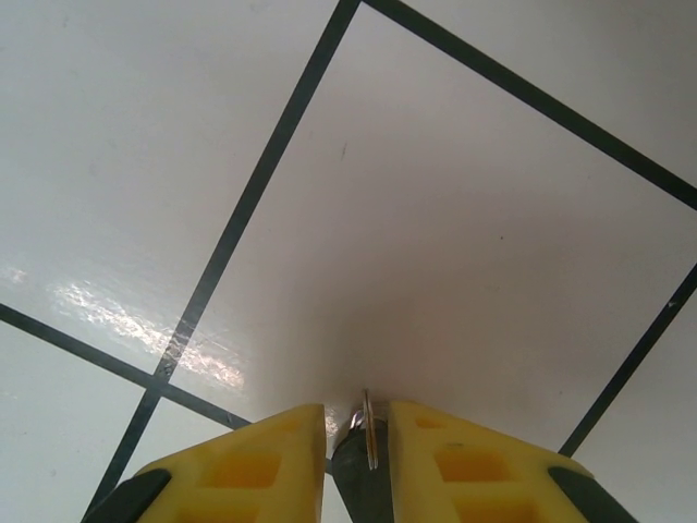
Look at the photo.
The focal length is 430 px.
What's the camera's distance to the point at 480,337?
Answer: 10.3 cm
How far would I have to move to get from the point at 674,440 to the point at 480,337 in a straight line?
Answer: 6.0 cm
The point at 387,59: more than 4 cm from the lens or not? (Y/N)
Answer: Y
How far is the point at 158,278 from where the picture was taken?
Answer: 9.8 cm
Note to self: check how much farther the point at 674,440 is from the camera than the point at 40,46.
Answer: 2.3 cm
